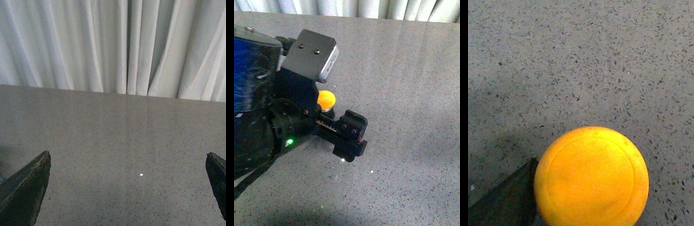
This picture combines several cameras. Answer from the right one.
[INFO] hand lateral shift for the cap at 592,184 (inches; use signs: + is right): -0.6
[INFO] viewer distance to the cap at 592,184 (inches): 3.2
